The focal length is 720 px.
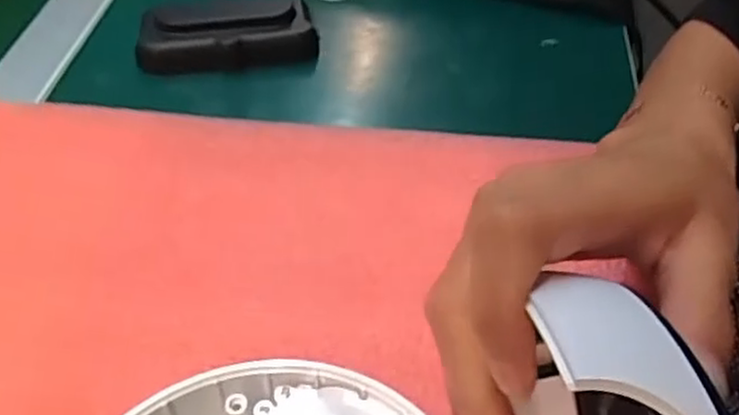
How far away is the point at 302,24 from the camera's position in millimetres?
440

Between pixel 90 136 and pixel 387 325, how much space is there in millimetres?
192

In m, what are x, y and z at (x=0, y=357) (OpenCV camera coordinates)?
(-0.151, 0.061, 0.311)

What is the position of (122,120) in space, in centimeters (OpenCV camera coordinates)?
(-13.4, -4.8, 39.7)

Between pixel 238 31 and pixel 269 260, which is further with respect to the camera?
pixel 238 31

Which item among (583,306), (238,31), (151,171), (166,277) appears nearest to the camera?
(583,306)

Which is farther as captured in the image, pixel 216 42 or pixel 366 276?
pixel 216 42

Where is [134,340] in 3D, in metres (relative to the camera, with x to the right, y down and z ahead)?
(-0.098, 0.055, 0.316)

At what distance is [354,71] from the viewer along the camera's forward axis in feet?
1.47

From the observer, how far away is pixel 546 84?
43.9 cm

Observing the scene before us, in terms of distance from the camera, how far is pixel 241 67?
44.6cm

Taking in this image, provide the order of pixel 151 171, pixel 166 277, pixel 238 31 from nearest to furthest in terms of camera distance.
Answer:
pixel 166 277 → pixel 151 171 → pixel 238 31

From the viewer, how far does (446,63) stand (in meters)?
0.45

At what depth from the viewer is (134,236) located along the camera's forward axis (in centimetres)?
35.2

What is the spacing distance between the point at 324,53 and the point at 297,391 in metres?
0.28

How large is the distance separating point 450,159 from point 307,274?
10.0 centimetres

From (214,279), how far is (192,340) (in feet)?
0.10

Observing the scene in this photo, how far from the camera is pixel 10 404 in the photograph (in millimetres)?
299

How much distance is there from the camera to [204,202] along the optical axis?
1.190 ft

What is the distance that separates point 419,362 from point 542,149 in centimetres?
13.8

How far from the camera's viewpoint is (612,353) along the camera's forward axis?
149 millimetres

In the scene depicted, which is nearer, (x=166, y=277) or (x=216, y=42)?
(x=166, y=277)

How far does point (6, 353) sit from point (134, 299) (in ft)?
0.17
